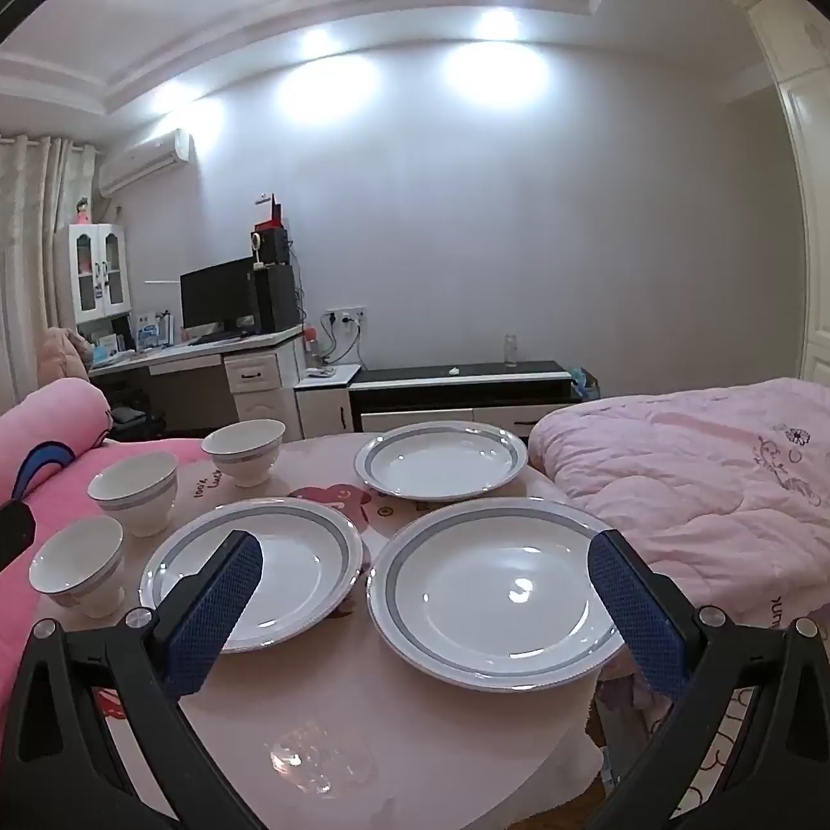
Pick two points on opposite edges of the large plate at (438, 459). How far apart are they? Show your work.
Physical size ≈ 19.9 cm
Edge pixels: (355, 461), (526, 461)
Size in pixels = 526 - 355 = 171 px
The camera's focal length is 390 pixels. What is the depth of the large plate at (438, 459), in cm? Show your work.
Depth = focal length · physical size / size in pixels = 390 · 19.9 / 171 = 45.4 cm
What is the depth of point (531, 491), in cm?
41.5
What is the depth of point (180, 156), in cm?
181.6
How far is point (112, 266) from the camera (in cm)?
204.1
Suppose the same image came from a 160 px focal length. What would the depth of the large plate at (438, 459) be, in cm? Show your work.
Depth = focal length · physical size / size in pixels = 160 · 19.9 / 171 = 18.6 cm
